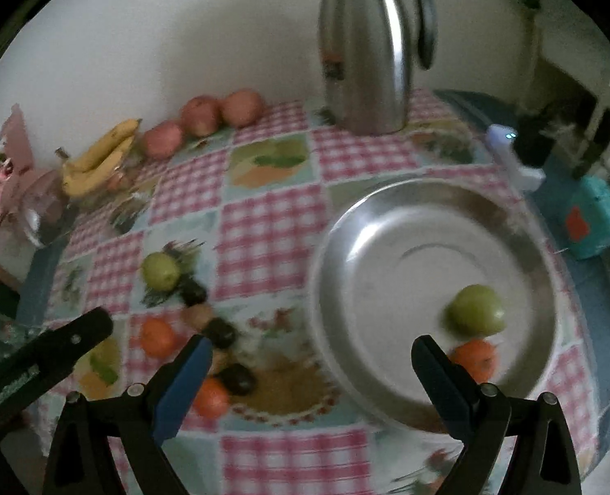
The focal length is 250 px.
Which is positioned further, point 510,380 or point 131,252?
point 131,252

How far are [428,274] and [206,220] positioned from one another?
245 mm

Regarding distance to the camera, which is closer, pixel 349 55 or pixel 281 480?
pixel 281 480

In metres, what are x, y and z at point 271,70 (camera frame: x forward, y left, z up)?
(0.362, 0.060, 0.318)

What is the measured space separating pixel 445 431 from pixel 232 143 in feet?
1.403

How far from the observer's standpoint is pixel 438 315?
182 mm

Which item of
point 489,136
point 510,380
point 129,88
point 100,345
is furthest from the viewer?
point 129,88

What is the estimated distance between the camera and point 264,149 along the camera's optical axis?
12.98 inches

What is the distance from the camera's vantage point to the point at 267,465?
13.8 cm

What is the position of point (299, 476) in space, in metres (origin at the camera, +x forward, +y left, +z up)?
(0.129, 0.005, -0.171)

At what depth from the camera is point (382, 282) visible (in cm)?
20.6

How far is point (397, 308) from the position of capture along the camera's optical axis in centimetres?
19.2

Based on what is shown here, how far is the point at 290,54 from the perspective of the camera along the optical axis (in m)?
0.341

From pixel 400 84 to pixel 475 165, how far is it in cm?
14.3

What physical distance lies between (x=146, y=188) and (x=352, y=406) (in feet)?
1.361

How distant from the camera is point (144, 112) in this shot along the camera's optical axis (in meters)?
0.370

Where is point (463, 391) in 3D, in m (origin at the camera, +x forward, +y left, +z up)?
(0.061, -0.053, -0.047)

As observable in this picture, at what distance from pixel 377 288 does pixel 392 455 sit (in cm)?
14.0

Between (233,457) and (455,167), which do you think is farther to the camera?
(455,167)

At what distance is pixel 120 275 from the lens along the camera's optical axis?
266 millimetres

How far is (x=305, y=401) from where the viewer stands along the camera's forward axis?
16.5cm

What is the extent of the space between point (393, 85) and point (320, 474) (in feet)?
1.350

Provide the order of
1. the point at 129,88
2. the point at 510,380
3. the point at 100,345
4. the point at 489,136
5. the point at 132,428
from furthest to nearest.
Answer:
the point at 129,88, the point at 489,136, the point at 100,345, the point at 510,380, the point at 132,428
